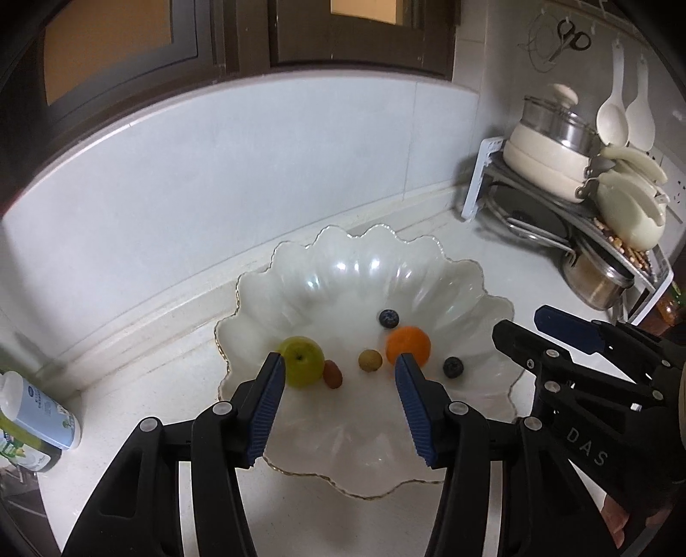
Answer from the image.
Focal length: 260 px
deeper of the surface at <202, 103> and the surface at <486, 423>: the surface at <202, 103>
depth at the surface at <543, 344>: 3.9 inches
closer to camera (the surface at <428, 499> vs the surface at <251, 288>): the surface at <428, 499>
